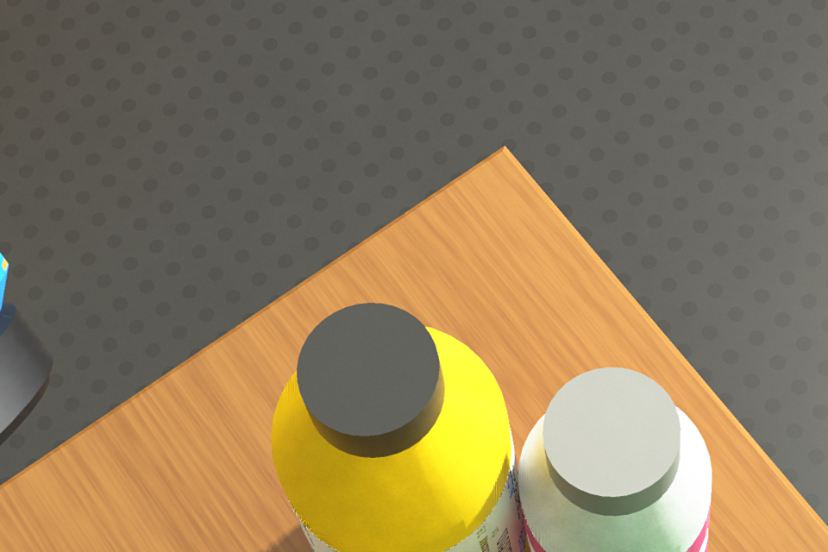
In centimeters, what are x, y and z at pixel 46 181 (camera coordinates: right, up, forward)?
(-25.2, 6.5, 142.9)

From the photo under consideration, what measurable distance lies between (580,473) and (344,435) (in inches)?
2.17

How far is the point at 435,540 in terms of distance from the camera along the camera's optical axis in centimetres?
45.8

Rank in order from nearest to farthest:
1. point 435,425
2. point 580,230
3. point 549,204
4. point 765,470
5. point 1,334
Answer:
point 1,334 → point 435,425 → point 765,470 → point 549,204 → point 580,230

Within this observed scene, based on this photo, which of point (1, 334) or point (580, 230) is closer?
point (1, 334)

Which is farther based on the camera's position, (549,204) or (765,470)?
(549,204)

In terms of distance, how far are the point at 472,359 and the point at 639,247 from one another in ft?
2.964

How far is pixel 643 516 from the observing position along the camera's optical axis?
460mm

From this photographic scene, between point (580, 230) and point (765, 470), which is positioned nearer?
point (765, 470)

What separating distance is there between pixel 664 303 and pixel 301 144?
272mm

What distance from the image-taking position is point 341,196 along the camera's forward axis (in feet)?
4.593

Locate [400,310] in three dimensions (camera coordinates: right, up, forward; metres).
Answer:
(-0.003, -0.007, 0.438)

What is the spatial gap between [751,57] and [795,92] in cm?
4.0

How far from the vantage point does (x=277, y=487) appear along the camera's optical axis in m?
0.555

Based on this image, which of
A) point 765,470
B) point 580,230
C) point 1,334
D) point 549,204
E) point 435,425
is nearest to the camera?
point 1,334

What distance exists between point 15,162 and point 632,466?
41.21 inches

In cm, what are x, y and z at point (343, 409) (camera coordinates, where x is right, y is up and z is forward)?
(-1.4, -2.7, 43.0)

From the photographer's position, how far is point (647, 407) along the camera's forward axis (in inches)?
17.89

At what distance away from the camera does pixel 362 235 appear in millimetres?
1386

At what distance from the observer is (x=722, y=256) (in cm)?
135.2

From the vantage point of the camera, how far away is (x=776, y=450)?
1292 millimetres

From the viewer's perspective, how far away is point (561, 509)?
0.465 m

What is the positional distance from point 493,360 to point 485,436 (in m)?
0.108
